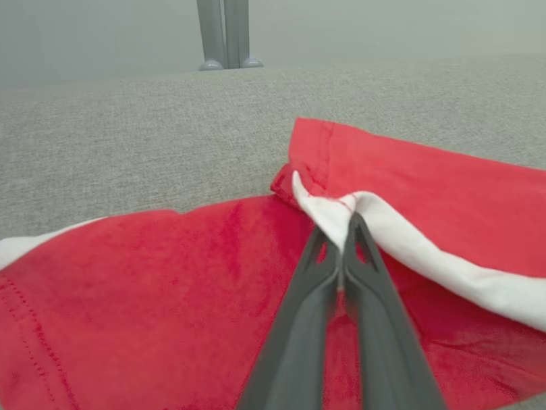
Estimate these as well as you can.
Compute the depth of the surface at 422,171 in camera coordinates. Answer: 15.3 cm
More than 90 cm between the camera and the surface at 159,19? Return a boolean. Answer: false
From the camera's point of view, which is nearer: the surface at 165,201 or the surface at 24,284? Answer: the surface at 24,284
Camera-wise, the surface at 31,270 or the surface at 273,159, which is closer? Answer: the surface at 31,270
What's the z-distance of the surface at 17,186 from the camera? Answer: 18.2 cm
